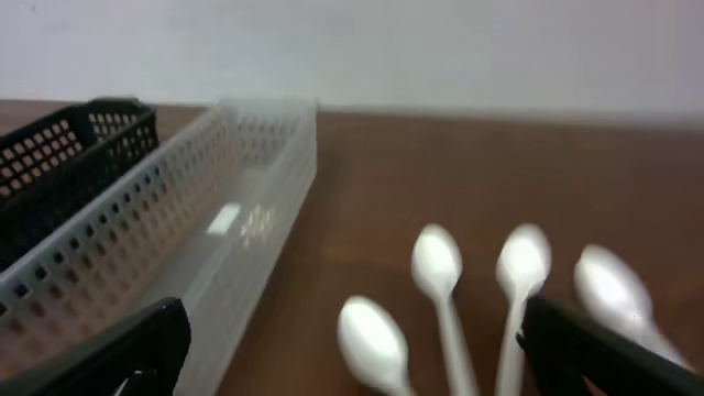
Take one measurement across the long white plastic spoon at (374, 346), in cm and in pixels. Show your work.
True span ≈ 4.7 cm
Opposite edges: (341, 350), (406, 343)
Span in pixels = √((406 - 341)² + (350 - 343)²) = 65 px
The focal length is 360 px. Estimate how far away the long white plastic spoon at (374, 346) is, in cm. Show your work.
Distance = focal length × true span / span in pixels = 360 × 4.7 / 65 = 26.0 cm
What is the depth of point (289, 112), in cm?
40.9
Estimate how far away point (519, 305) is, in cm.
27.4
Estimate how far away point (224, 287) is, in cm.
21.6
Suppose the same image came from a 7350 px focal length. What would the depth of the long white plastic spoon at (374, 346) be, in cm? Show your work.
Distance = focal length × true span / span in pixels = 7350 × 4.7 / 65 = 531.5 cm
